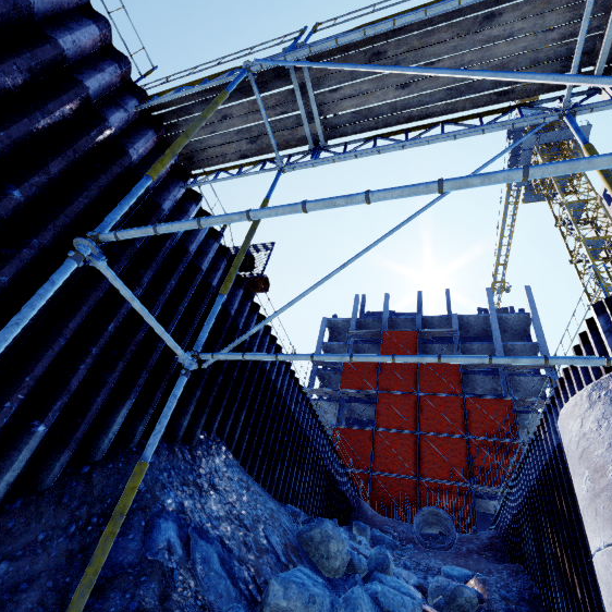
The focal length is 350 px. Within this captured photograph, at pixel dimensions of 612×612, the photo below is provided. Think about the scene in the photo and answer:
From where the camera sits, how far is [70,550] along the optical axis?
3.68 m

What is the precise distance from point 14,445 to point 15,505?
2.18 ft

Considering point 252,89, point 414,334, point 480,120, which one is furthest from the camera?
point 414,334

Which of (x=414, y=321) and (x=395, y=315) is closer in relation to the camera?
(x=414, y=321)

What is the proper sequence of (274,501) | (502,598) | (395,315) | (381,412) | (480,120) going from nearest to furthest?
(480,120) < (274,501) < (502,598) < (381,412) < (395,315)

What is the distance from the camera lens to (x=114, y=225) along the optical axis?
5.31m

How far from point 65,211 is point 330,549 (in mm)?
7866

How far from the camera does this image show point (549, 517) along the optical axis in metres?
10.9

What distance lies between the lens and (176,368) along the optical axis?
21.9ft

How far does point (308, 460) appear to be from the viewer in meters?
13.5

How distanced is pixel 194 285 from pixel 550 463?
11.4m

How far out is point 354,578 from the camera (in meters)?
8.21

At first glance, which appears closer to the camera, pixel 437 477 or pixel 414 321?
pixel 437 477

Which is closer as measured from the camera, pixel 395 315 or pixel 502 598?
pixel 502 598

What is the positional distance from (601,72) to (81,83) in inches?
277

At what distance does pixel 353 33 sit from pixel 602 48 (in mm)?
3165

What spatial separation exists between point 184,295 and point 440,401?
31.9 m

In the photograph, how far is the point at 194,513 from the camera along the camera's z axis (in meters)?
5.10

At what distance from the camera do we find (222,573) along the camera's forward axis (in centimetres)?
446

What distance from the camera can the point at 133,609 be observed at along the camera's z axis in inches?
128

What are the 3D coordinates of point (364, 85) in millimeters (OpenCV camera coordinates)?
(874, -3349, 5485)

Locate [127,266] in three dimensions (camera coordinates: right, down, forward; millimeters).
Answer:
(-2946, -644, 5653)

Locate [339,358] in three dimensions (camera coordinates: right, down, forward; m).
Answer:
(0.28, 0.47, 3.03)
